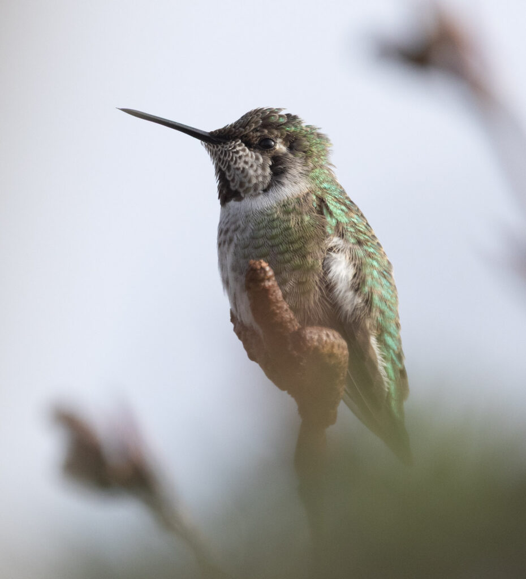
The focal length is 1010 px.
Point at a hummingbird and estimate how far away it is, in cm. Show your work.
Position in the image: (309, 252)
Opposite edges: (233, 125), (410, 461)
Size in the image = √((410 − 233)² + (461 − 125)²) = 380 px
Actual size ≈ 6.5 cm
Distance from the camera = focal length × actual size ÷ size in the image = 1010 × 6.5 ÷ 380 = 17.3 cm
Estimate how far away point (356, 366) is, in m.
0.172
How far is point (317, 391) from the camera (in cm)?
10.9
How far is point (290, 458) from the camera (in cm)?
10.5
